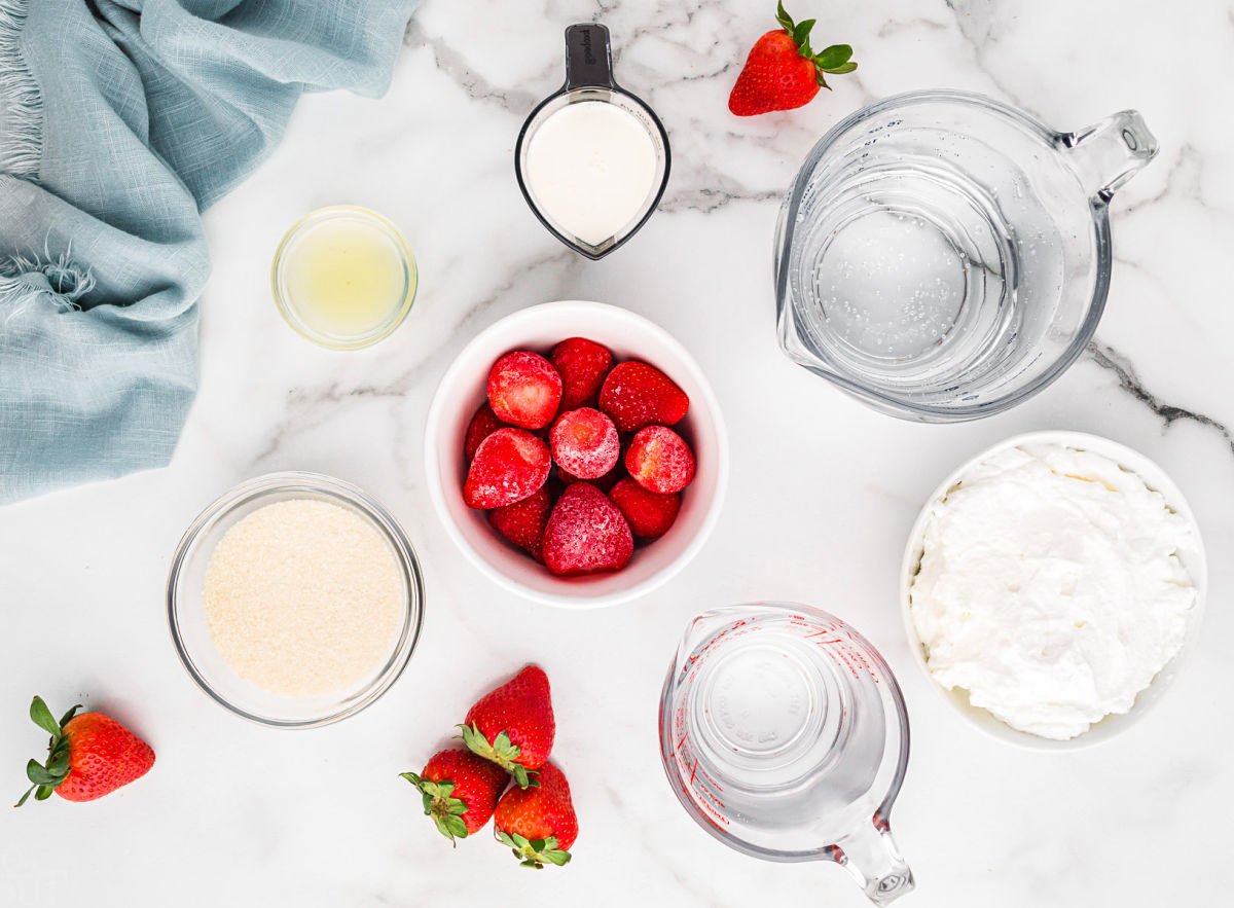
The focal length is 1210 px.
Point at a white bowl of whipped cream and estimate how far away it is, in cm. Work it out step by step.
Location: (1054, 587)
Edge pixels: (1005, 740), (1100, 439)
Size in the image = √((1100 - 1005)² + (740 - 439)²) = 316 px
Actual size ≈ 13.7 cm
Distance = focal length × actual size / size in the image = 1210 × 13.7 / 316 = 52.5 cm
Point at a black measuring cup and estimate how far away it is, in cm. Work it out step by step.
Location: (593, 88)
Edge pixels: (586, 23), (601, 257)
Size in the image = √((601 - 586)² + (257 - 23)²) = 234 px
Actual size ≈ 10.1 cm
Distance = focal length × actual size / size in the image = 1210 × 10.1 / 234 = 52.2 cm
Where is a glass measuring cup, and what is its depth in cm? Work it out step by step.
Location: (949, 251)
Edge pixels: (783, 343), (1153, 140)
Size in the image = √((1153 - 783)² + (343 - 140)²) = 422 px
Actual size ≈ 18.2 cm
Distance = focal length × actual size / size in the image = 1210 × 18.2 / 422 = 52.2 cm
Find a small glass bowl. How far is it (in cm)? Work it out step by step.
Location: (196, 618)
Edge pixels: (280, 473), (283, 727)
Size in the image = √((283 - 280)² + (727 - 473)²) = 254 px
Actual size ≈ 11.6 cm
Distance = focal length × actual size / size in the image = 1210 × 11.6 / 254 = 55.3 cm
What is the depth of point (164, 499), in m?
0.57
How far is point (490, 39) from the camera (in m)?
0.55
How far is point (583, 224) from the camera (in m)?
0.53
